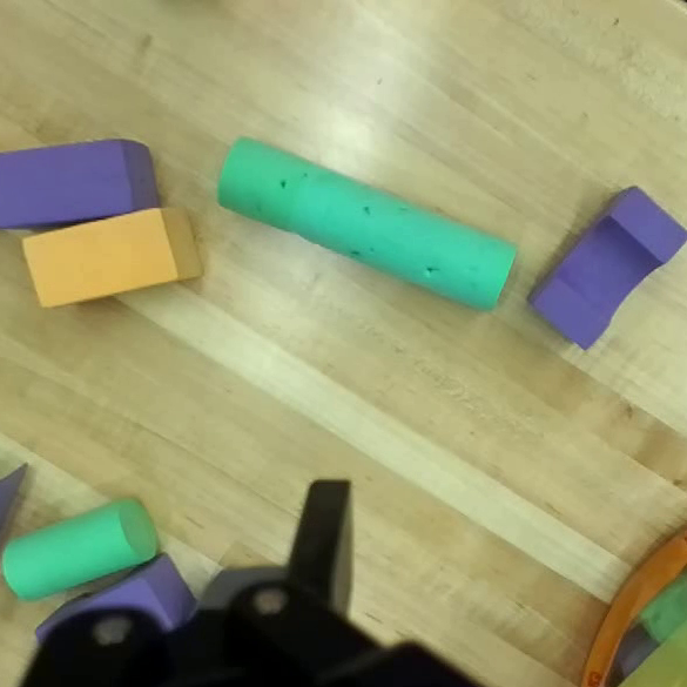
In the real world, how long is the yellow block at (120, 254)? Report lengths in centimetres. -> 8.6 cm
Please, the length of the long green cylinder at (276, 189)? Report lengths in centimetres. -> 15.6 cm
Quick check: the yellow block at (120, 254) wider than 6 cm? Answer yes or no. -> no
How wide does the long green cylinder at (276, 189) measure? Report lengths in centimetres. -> 3.7 cm
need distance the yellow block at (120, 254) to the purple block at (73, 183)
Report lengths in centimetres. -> 4.2 cm
